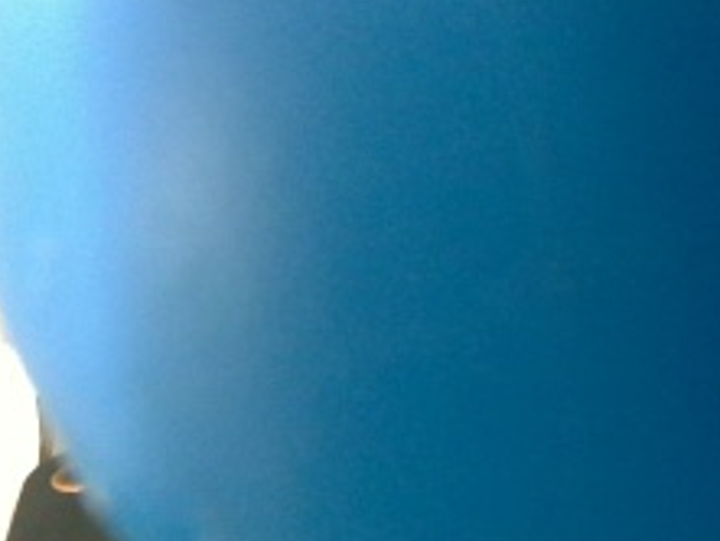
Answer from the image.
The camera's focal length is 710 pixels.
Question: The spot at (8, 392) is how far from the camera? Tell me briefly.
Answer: It's roughly 394 mm from the lens.

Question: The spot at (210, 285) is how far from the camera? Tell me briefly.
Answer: It's roughly 61 mm from the lens.

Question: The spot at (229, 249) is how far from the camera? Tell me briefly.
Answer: It's roughly 59 mm from the lens.

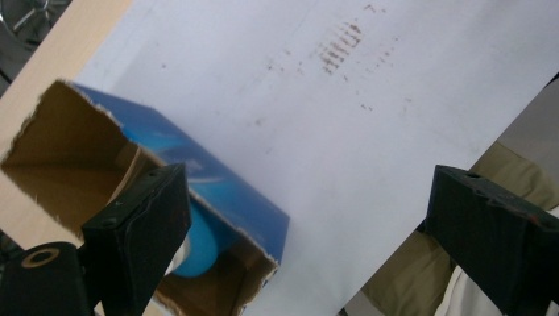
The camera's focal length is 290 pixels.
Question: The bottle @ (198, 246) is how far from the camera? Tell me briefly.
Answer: It's roughly 230 mm from the lens.

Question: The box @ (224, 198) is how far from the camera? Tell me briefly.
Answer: It's roughly 276 mm from the lens.

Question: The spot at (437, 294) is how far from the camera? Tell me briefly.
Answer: It's roughly 449 mm from the lens.

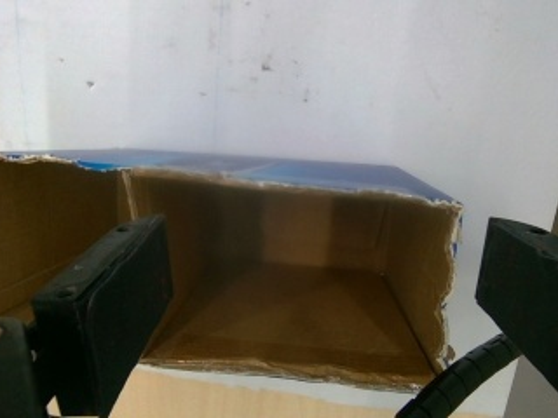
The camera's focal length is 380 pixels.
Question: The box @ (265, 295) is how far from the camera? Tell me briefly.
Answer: It's roughly 277 mm from the lens.

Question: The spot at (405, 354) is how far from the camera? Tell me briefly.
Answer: It's roughly 208 mm from the lens.

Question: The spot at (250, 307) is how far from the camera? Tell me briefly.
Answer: It's roughly 257 mm from the lens.

